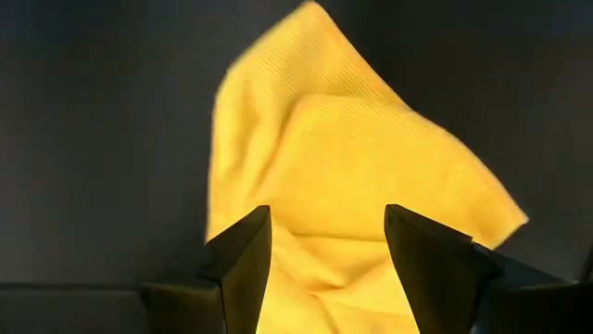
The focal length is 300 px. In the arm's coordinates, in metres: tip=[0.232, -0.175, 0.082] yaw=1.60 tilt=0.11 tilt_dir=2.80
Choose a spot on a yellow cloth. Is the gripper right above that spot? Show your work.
Yellow cloth: at (326, 151)
Going straight down, the gripper lands at: (311, 171)
Gap right in the picture ≈ 0.008 m
Gap up in the picture ≈ 0.013 m
Picture right, in the arm's axes = (cos(yaw), sin(yaw)) = (cos(1.60), sin(1.60)) = (-0.029, 1.000)
Picture up, in the arm's axes = (-sin(yaw), cos(yaw)) = (-1.000, -0.029)
Move = gap right × picture right + gap up × picture up = 0.008 × (-0.029, 1.000) + 0.013 × (-1.000, -0.029) = (-0.013, 0.008) m
Target = tip + move = (0.232, -0.175) + (-0.013, 0.008) = (0.219, -0.167) m
Distance to move = √((-0.013)² + 0.008²) = 0.015 m
Lined up (within 0.02 m)? 0.015 < 0.02, so yes
